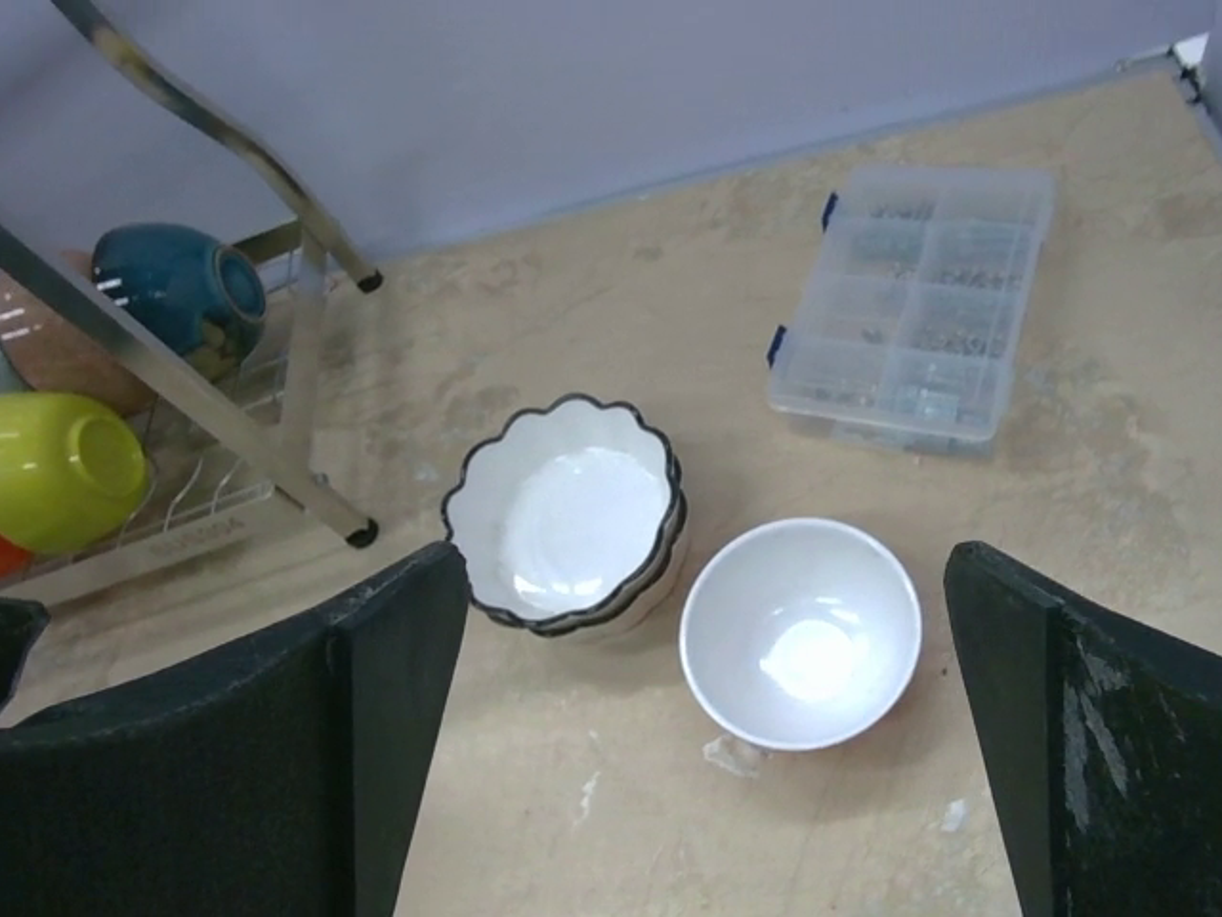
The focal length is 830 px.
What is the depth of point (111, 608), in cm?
60.2
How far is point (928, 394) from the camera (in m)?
0.469
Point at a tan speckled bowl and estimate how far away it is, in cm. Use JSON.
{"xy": [54, 358], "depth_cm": 56.5}
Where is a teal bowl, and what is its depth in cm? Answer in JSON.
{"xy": [178, 277], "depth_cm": 56.8}
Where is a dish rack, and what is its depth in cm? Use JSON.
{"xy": [224, 430], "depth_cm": 46.6}
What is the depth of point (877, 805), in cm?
40.2
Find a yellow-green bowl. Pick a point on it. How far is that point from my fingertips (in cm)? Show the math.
Where the fingertips would meet: at (705, 557), depth ≈ 15.0 cm
Yellow-green bowl: at (54, 467), depth ≈ 51.7 cm
Ahead = object depth - fingertip depth = 51.7 - 15.0 = 36.7 cm
Right of the fingertips ≈ -41.5 cm
Down from the fingertips ≈ -1.9 cm
Total distance = √(ahead² + right² + down²) = √(36.7² + (-41.5)² + (-1.9)²) = 55.4 cm
